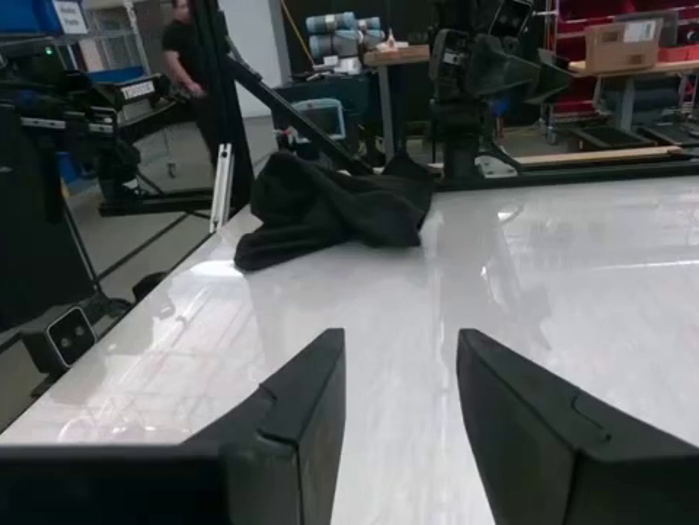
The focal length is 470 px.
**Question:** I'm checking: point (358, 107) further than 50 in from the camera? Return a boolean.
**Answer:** true

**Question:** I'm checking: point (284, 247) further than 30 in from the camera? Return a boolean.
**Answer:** false

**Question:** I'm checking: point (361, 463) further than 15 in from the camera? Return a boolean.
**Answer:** false

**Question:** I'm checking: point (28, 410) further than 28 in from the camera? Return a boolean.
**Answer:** false

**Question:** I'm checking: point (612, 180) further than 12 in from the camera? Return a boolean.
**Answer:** true

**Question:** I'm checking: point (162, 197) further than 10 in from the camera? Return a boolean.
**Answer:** true

